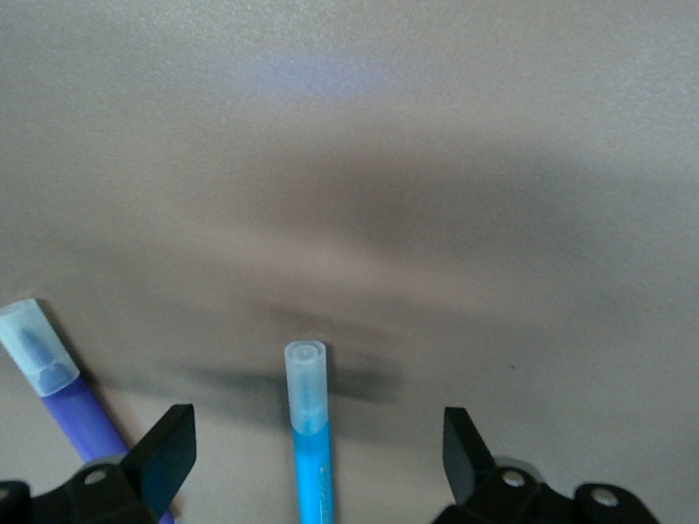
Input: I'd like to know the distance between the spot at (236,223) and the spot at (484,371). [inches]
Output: Looks like 4.4 inches.
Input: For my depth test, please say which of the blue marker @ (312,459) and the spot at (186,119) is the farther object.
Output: The blue marker @ (312,459) is more distant.
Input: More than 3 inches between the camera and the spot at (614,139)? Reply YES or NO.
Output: YES
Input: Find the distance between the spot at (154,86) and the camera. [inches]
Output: Looks like 5.1 inches.
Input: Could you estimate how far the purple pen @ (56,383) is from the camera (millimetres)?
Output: It's 162 millimetres away.
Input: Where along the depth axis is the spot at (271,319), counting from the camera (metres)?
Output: Maybe 0.160 metres.
